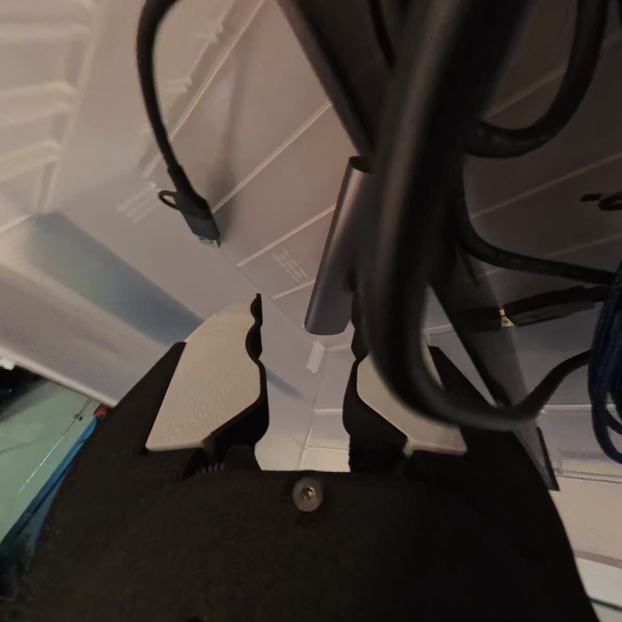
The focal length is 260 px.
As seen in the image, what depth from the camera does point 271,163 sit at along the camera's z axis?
0.120m

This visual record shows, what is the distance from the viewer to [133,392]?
73mm

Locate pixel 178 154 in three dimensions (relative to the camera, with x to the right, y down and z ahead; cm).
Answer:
(-6.6, -7.8, 12.9)

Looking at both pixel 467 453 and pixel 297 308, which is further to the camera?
pixel 297 308

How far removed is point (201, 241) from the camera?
16.2cm

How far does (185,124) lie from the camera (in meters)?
0.118

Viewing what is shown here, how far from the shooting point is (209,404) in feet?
0.230

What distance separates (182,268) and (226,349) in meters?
0.137

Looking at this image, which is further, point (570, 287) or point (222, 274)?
point (222, 274)

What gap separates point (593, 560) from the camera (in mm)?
84

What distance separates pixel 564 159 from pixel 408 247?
103 millimetres

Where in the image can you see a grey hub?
[331,269]

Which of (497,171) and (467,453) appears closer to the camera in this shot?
(467,453)

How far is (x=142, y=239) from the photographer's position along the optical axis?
0.611 ft

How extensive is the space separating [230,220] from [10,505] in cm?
725.9

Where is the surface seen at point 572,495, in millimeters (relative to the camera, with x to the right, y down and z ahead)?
(93, 66, 93)

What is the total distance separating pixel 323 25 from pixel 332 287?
0.091m

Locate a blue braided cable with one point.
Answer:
[605, 370]

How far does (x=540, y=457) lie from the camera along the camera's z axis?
0.089 m

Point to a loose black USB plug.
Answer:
(201,222)

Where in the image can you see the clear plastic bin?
[84, 286]
